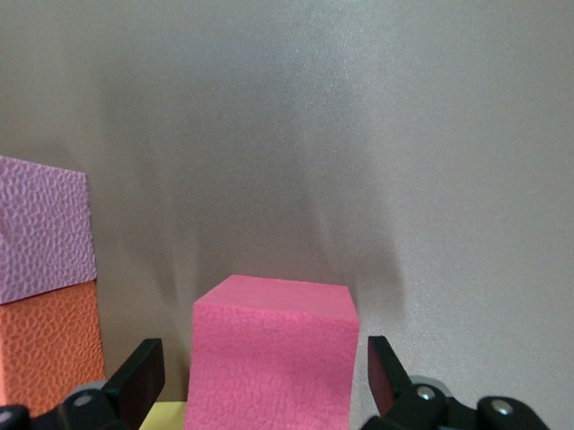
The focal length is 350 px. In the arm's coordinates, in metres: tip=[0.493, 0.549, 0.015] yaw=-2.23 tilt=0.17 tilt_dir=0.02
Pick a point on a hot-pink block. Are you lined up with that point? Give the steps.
Hot-pink block: pixel (273, 349)
Where the gripper would land: (266, 342)
Offset right in the image: about 0.009 m
Offset up in the image: about 0.012 m (as if seen from straight overhead; perspective puts the point's pixel below the landing spot)
Image right, in the arm's axes = (cos(yaw), sin(yaw)) = (cos(-2.23), sin(-2.23)) = (-0.612, -0.790)
Image up, in the arm's axes = (-sin(yaw), cos(yaw)) = (0.790, -0.612)
Move = offset right * image right + offset up * image up = 0.009 * (-0.612, -0.790) + 0.012 * (0.790, -0.612) = (0.004, -0.014) m
Target = tip + move = (0.493, 0.549) + (0.004, -0.014) = (0.497, 0.535) m
Length of the move = sqrt(0.004^2 + (-0.014)^2) = 0.015 m
Lined up (within 0.02 m)? 0.015 < 0.02, so yes
